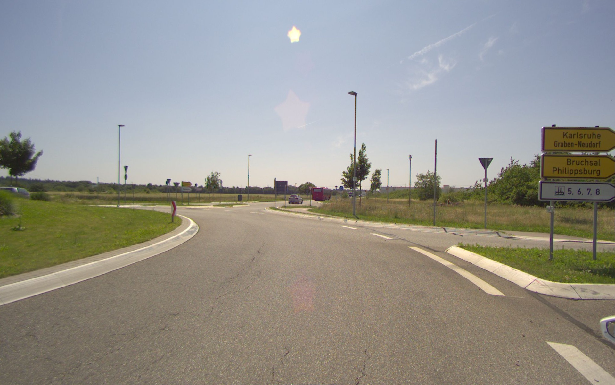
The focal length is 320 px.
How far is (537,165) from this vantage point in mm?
6777

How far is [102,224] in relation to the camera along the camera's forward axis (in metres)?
9.03

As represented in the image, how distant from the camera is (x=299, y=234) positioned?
34.4ft

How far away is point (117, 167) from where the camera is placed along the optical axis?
33.2 metres

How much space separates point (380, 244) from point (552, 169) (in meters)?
4.33

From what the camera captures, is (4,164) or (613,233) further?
(4,164)

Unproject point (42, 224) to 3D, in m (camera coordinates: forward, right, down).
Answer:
(7.91, -6.70, 0.71)

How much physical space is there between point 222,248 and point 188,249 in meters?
0.76

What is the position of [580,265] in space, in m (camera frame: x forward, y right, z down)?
(6.29, 5.39, 1.36)

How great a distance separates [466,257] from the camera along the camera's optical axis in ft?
23.5

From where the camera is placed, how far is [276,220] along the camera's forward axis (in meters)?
15.2

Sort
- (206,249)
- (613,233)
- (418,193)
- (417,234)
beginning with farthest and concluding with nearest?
1. (418,193)
2. (613,233)
3. (417,234)
4. (206,249)

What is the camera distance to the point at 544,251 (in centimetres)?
727

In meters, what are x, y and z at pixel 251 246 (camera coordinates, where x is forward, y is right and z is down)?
(7.98, -1.47, 1.26)

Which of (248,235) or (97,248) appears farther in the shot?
(248,235)

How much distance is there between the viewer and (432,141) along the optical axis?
14.6 meters

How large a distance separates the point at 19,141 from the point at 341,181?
33.2 m

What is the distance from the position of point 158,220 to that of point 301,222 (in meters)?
6.20

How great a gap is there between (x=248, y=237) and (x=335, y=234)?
127 inches

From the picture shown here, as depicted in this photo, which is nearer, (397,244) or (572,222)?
(397,244)

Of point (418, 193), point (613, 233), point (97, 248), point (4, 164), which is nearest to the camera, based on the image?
point (97, 248)

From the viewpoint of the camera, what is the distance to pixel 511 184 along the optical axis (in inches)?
1884

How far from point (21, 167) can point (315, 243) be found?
37.3 metres
